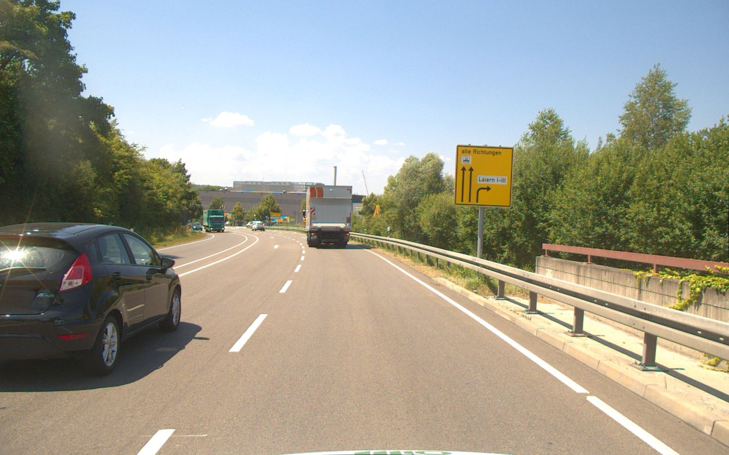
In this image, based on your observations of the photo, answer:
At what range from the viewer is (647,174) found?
861 inches

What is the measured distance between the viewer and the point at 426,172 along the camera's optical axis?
69.4 metres

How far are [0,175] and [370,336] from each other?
81.3 feet

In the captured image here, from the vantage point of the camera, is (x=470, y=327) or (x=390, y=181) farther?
(x=390, y=181)

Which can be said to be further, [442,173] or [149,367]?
[442,173]

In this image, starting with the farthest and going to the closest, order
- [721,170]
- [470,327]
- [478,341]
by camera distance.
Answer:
[721,170] > [470,327] > [478,341]

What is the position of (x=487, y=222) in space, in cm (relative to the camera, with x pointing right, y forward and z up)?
(729, 3811, 12)

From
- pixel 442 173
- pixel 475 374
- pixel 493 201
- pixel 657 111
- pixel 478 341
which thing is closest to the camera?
pixel 475 374

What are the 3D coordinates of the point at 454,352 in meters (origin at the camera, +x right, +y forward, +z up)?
(1.01, 7.33, -1.47)

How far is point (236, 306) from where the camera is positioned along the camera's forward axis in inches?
439

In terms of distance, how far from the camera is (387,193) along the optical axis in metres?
72.0

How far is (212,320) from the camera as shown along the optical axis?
31.3ft

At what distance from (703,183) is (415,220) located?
49897 millimetres

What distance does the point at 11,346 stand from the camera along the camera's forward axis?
457 cm

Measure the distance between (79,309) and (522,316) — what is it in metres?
6.51

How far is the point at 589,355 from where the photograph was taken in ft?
22.5

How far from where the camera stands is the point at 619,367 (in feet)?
20.4

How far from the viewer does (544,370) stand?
653cm

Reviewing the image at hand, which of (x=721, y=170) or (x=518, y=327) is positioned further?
(x=721, y=170)

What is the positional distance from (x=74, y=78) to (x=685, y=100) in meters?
27.6

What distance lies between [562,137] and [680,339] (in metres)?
33.4

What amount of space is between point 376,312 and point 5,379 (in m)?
6.51

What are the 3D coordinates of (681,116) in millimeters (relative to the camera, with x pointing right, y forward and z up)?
(14570, 28749, 4794)
